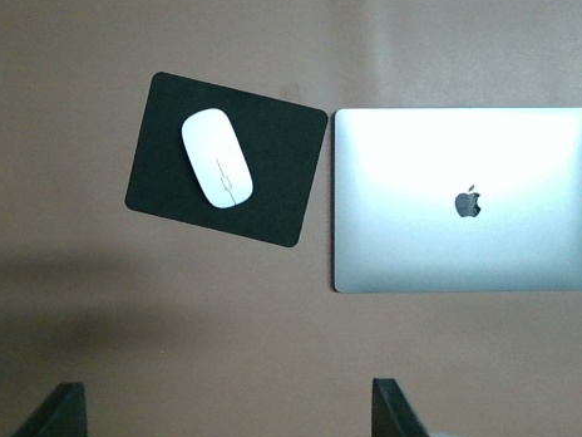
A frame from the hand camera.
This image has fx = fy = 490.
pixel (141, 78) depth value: 0.54 m.
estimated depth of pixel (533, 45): 0.56 m.
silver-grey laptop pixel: (465, 201)
